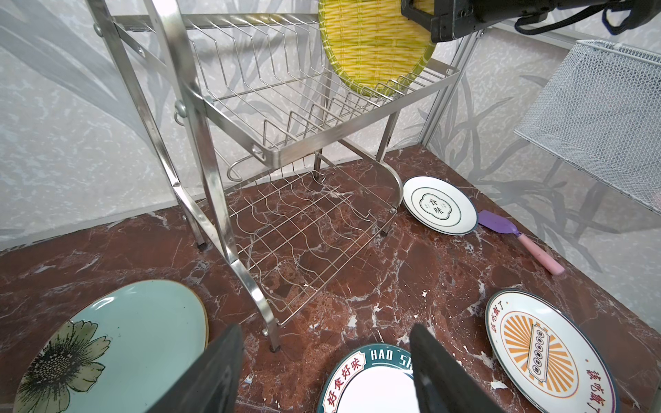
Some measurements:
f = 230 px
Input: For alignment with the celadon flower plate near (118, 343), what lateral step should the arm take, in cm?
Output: 29.2 cm left.
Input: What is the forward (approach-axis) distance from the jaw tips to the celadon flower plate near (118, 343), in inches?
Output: Roughly 5.9 in.
